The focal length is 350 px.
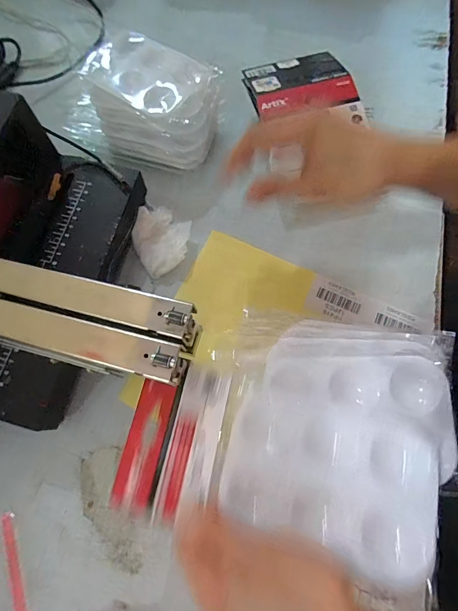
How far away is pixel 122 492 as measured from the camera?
0.752ft

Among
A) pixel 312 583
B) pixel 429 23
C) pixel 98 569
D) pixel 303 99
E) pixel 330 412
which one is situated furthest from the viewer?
pixel 429 23

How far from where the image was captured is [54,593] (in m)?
0.27

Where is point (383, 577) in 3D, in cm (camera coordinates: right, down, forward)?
(8.3, 14.8, 19.7)

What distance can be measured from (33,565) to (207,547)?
0.600 ft

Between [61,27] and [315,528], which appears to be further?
[61,27]

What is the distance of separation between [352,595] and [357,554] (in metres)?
0.02

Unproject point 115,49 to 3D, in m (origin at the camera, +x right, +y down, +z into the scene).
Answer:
(-0.125, -0.279, 0.377)

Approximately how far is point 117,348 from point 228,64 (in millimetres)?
432

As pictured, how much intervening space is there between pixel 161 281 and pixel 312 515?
0.24 m

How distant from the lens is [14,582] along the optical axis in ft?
0.91

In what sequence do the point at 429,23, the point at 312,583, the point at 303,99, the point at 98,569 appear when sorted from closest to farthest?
the point at 312,583 < the point at 98,569 < the point at 303,99 < the point at 429,23

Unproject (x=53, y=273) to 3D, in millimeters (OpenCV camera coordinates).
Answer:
(-129, -24, 250)

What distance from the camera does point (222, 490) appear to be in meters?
0.22

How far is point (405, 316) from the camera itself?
0.35 meters

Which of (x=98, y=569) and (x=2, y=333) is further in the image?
(x=98, y=569)

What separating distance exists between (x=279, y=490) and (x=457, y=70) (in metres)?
0.90

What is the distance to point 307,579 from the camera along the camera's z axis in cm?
19.3

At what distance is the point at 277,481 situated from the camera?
0.22 meters

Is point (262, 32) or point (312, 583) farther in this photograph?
point (262, 32)

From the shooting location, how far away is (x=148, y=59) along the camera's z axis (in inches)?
14.47

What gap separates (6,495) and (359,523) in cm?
28.7

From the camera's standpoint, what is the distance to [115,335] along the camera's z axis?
9.11 inches
